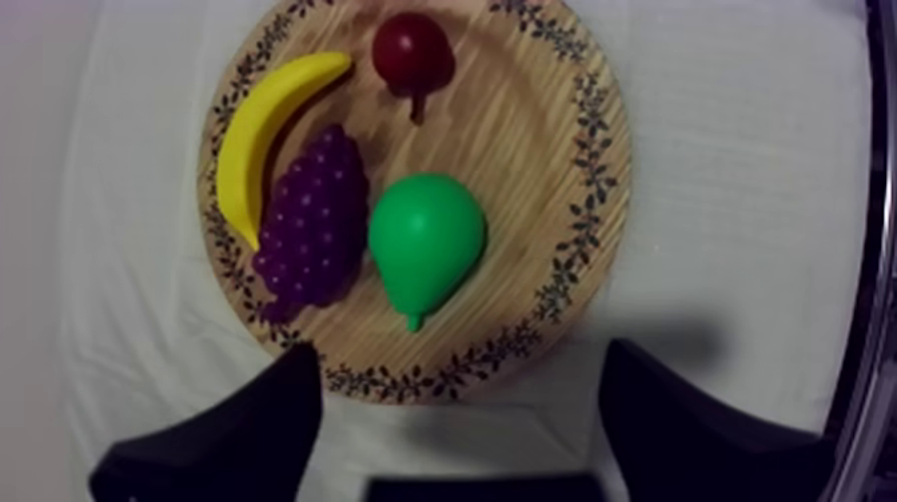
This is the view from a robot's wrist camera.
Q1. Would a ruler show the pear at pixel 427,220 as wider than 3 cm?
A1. Yes.

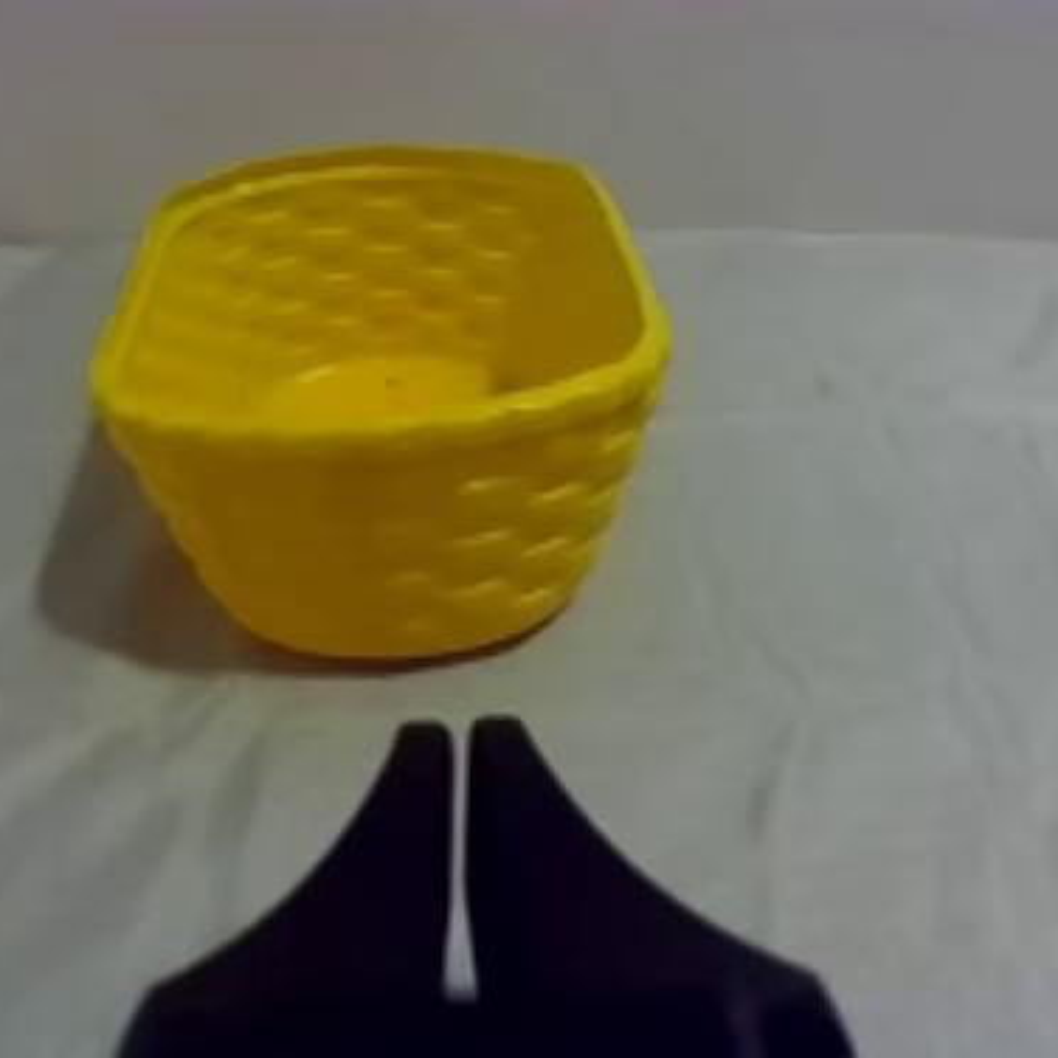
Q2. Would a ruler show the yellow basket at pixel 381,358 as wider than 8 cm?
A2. Yes.

